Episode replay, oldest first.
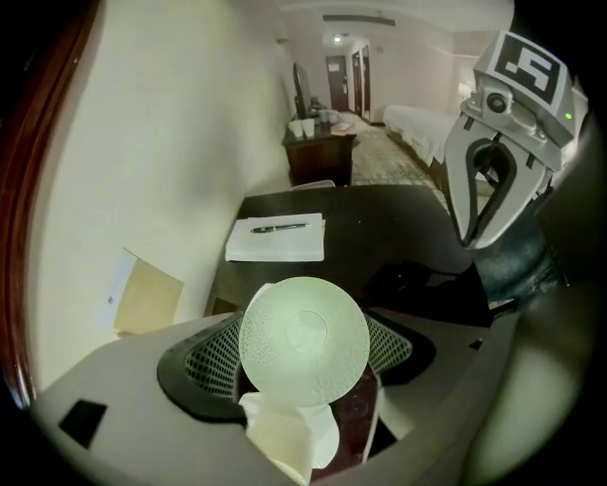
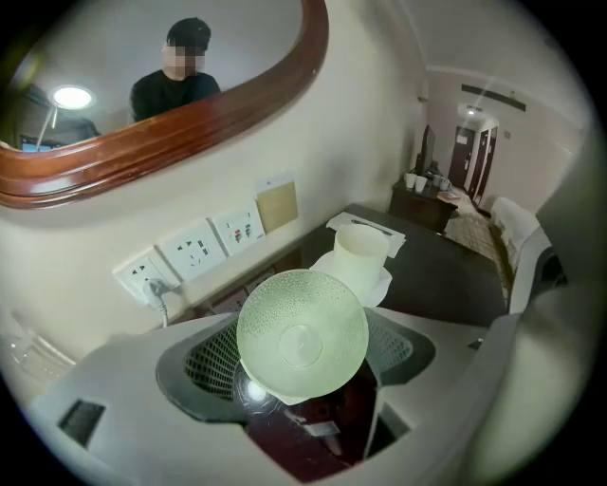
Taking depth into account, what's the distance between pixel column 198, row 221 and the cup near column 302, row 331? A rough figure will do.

It's about 0.22 meters.

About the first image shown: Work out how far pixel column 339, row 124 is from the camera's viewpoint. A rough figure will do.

0.80 meters or so.

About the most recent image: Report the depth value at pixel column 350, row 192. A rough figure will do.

Around 0.52 meters.

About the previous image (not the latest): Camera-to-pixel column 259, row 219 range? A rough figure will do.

0.33 meters or so.

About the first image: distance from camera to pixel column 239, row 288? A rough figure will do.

Depth: 0.25 meters.

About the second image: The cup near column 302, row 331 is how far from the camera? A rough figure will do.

Somewhere near 0.11 meters.

